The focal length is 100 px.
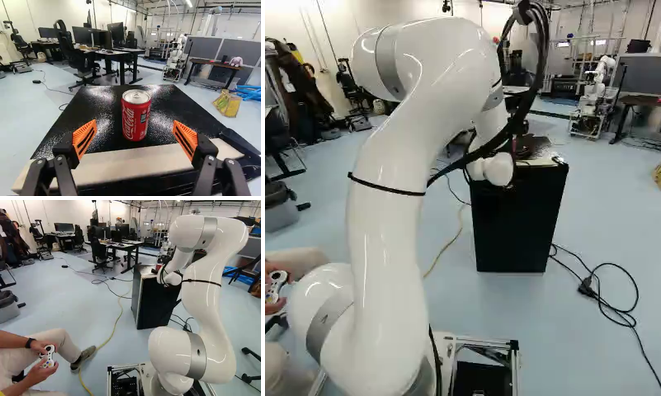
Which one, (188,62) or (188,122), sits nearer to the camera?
(188,122)

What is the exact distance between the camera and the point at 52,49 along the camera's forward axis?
4.188m

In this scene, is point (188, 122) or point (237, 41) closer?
point (188, 122)

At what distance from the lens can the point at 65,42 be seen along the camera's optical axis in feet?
5.172

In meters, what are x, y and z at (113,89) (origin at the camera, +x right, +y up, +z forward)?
(-0.094, 0.059, 0.453)

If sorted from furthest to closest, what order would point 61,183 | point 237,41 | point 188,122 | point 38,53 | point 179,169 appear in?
1. point 38,53
2. point 237,41
3. point 188,122
4. point 179,169
5. point 61,183

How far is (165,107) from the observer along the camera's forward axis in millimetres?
347

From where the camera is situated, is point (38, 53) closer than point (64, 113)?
No

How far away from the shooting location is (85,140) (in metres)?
0.142

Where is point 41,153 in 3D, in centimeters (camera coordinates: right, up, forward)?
(-19.2, -10.5, 19.7)

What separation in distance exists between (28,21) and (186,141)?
6.457 meters

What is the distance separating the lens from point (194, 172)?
0.176 metres

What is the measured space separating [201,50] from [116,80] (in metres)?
2.533

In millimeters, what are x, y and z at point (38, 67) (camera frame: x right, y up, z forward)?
(-3567, 1312, 3541)

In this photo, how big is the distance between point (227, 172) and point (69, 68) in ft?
14.387

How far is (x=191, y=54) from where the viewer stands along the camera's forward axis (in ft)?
9.379

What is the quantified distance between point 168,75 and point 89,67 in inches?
84.13

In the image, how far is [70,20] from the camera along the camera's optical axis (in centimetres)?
454.9

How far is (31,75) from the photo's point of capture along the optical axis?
2.791 meters

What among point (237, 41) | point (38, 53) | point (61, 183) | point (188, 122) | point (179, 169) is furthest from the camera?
point (38, 53)

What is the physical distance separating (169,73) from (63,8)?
217.48 inches

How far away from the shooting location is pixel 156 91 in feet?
1.480

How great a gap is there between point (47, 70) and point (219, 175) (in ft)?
14.568
